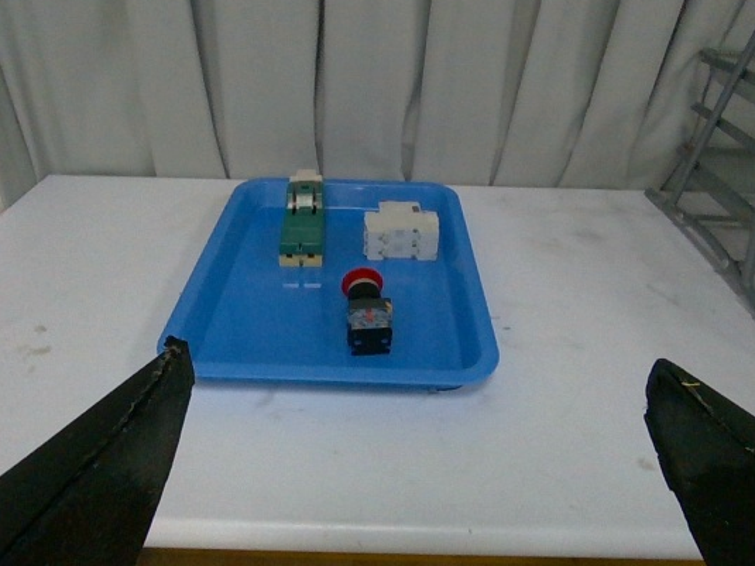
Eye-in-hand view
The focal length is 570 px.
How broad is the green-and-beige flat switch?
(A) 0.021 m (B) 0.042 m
(B) 0.042 m
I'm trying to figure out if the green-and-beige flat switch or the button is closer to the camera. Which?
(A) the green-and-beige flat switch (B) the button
(B) the button
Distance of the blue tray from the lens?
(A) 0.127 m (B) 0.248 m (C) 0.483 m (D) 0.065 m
(C) 0.483 m
